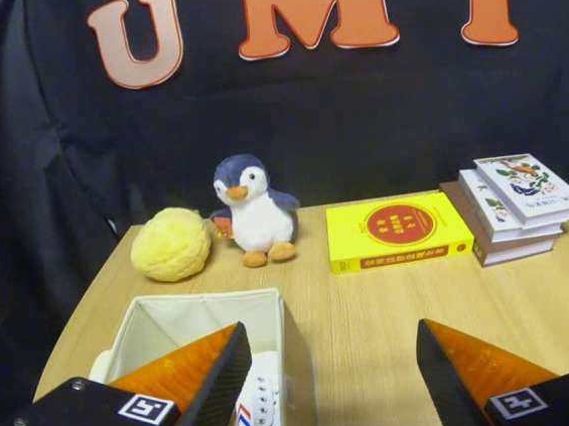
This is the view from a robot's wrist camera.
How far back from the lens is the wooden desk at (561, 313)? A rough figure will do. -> It's about 39 cm away.
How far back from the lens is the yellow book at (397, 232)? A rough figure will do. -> It's about 59 cm away.
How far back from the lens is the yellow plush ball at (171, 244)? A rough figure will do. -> It's about 55 cm away.
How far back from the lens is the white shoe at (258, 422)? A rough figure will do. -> It's about 30 cm away.
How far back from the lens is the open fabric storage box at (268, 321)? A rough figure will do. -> It's about 34 cm away.
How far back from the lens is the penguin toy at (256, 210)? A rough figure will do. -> It's about 59 cm away.
